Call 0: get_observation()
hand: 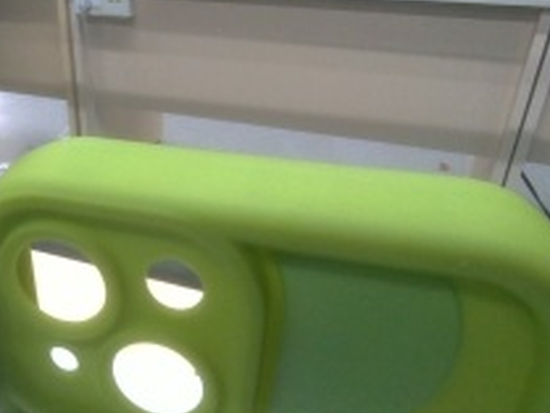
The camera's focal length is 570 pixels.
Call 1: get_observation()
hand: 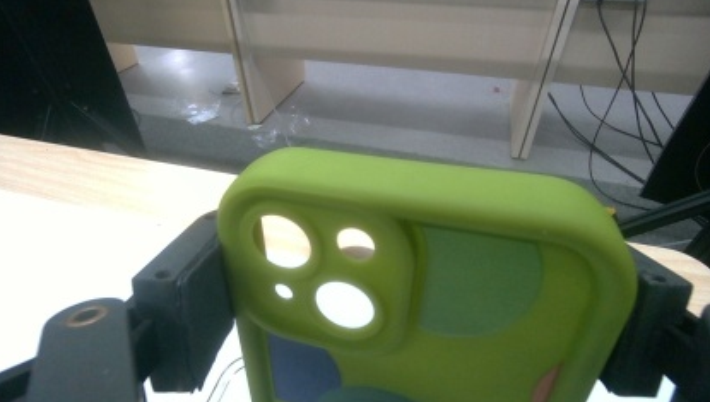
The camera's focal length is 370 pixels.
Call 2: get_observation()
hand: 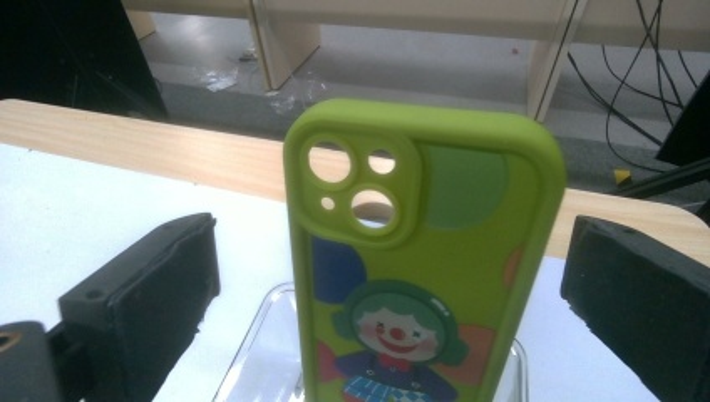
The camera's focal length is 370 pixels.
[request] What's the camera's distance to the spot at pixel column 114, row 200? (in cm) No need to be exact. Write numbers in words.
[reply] thirty-one centimetres
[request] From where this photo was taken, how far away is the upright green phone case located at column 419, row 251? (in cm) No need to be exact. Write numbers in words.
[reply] eleven centimetres
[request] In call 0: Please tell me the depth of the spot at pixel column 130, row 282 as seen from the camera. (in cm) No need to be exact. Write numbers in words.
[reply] six centimetres
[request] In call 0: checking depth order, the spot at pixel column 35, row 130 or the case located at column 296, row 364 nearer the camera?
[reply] the case located at column 296, row 364
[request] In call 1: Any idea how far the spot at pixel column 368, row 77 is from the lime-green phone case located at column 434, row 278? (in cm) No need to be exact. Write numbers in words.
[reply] two hundred twenty-seven centimetres
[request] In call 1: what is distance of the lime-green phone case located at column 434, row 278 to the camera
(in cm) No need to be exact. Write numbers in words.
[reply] six centimetres
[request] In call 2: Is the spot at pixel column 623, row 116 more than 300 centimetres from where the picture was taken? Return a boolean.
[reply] false
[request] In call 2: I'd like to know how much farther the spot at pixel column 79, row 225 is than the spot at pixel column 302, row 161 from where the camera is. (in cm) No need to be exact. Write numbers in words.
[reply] eighteen centimetres
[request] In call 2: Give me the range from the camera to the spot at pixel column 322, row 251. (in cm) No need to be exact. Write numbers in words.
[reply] twelve centimetres
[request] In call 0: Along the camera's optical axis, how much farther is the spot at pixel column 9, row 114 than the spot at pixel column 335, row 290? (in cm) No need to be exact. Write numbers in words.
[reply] two hundred thirty-eight centimetres
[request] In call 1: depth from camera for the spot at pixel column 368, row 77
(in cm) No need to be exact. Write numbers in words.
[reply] two hundred twenty-one centimetres
